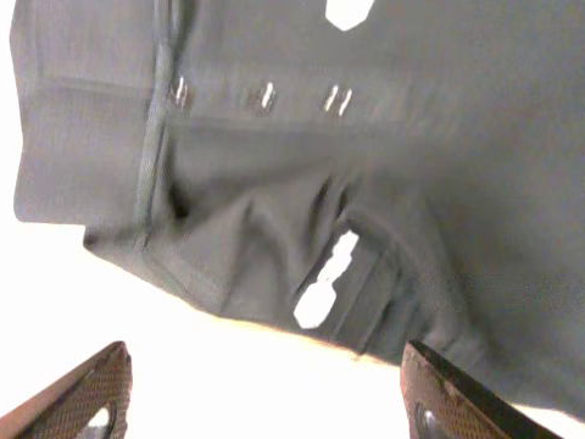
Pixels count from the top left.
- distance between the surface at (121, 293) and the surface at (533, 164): 23.9 cm.
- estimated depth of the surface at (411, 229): 21.9 cm.
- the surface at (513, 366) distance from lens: 24.5 cm.
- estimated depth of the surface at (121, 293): 21.2 cm.
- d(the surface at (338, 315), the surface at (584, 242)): 15.0 cm.
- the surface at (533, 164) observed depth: 22.5 cm.
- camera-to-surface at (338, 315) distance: 22.1 cm.
